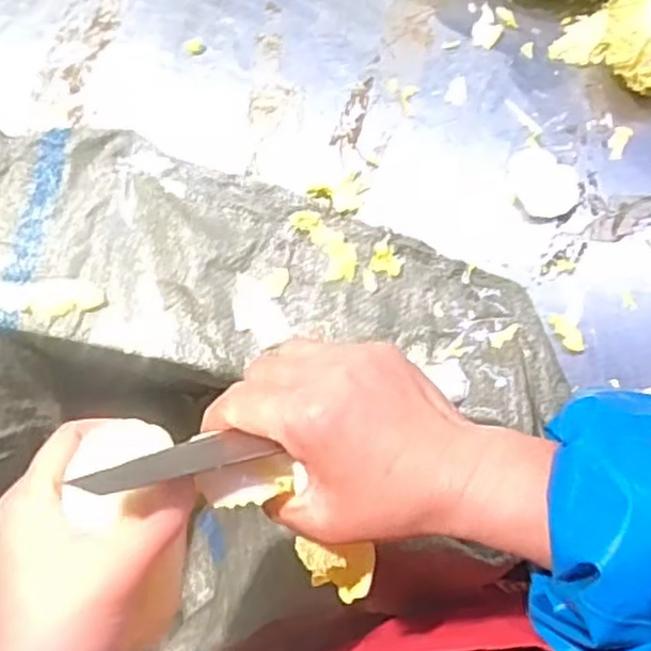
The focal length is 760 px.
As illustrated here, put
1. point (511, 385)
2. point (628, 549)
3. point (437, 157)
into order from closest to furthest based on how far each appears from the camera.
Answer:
point (628, 549)
point (511, 385)
point (437, 157)

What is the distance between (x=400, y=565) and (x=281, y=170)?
283mm

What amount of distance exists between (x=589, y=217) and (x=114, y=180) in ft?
1.122

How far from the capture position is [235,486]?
34.5cm

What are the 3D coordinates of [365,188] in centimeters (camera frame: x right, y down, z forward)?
(2.9, -9.9, 54.5)

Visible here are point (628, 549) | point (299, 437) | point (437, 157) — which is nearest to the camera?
point (628, 549)

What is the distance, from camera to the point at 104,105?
1.827 ft

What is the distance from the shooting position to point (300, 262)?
53.2 cm

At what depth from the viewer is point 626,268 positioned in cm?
53.9

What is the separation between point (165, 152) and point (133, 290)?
105 mm

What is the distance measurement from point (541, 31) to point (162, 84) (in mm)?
293

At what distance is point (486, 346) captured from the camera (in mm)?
511

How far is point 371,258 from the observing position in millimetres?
529

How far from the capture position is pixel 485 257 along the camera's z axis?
53.7 cm

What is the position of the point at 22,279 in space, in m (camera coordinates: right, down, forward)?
(-0.207, -0.032, 0.525)

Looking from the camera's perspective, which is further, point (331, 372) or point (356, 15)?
point (356, 15)

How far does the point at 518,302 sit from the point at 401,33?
22.9cm

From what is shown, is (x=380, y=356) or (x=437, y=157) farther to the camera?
(x=437, y=157)

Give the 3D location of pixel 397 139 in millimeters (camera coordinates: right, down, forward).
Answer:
(53, -137, 554)

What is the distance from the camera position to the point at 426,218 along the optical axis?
0.538 m

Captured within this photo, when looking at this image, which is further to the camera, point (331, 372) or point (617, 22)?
point (617, 22)

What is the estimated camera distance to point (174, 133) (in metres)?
0.552

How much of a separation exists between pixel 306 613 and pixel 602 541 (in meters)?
0.283
